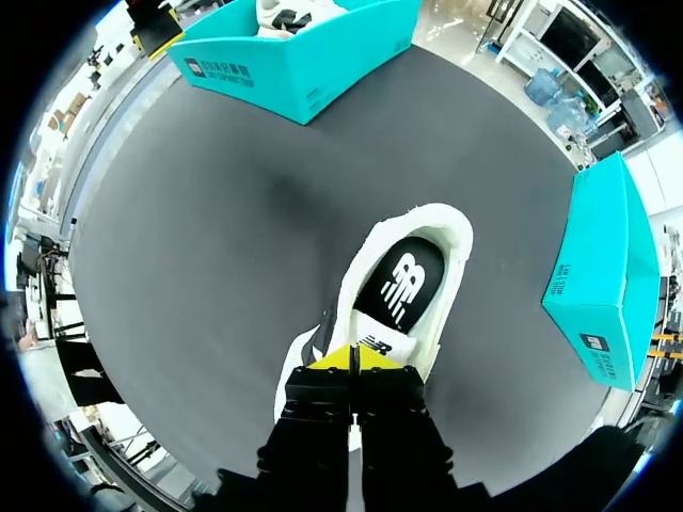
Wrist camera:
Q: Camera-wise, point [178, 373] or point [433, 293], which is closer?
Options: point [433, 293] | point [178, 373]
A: point [433, 293]
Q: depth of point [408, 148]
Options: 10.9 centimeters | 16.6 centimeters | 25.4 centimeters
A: 25.4 centimeters
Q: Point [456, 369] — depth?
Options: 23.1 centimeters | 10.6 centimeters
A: 23.1 centimeters
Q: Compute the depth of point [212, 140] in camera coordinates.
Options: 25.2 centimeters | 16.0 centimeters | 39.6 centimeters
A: 25.2 centimeters
